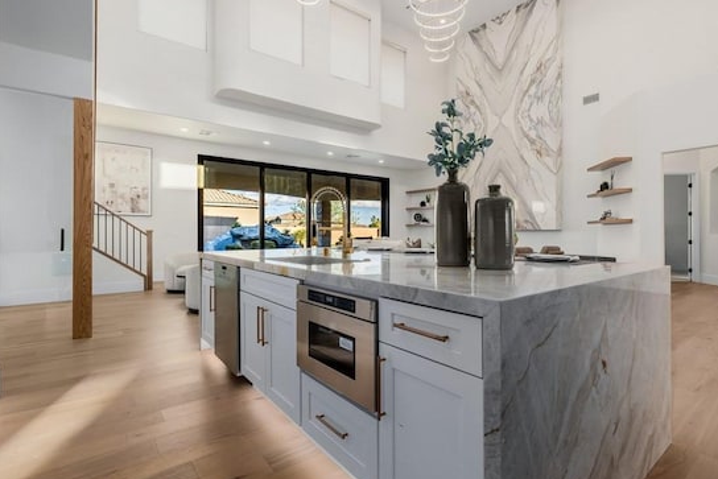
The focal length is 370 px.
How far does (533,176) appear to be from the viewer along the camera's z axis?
6.88 meters

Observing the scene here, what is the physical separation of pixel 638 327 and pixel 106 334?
4105 mm

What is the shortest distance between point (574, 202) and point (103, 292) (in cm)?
789

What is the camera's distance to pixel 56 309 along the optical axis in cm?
376

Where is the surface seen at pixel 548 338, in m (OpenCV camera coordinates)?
(0.47, 0.25, 0.90)

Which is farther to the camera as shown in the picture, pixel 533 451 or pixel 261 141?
pixel 261 141

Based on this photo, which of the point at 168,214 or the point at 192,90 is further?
the point at 168,214

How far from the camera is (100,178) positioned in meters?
5.94

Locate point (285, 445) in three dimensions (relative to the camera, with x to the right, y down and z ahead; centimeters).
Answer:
(-33, 93, 172)

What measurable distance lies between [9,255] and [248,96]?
11.4 feet

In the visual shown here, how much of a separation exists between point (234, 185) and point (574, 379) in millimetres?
7127

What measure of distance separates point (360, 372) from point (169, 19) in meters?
6.11

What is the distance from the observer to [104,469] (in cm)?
159

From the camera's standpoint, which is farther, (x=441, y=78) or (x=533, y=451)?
(x=441, y=78)

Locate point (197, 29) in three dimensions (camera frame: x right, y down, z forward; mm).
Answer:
(-2388, -3126, 5538)

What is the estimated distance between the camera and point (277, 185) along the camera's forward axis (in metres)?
7.87

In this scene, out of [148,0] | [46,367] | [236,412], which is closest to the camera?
[236,412]

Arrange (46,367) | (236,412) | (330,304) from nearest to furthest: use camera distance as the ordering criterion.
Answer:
(330,304) < (236,412) < (46,367)

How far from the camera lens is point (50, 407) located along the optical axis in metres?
2.15

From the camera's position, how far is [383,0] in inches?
281

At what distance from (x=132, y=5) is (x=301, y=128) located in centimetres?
275

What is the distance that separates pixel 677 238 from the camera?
7.43 m

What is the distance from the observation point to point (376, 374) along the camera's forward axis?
1132 mm
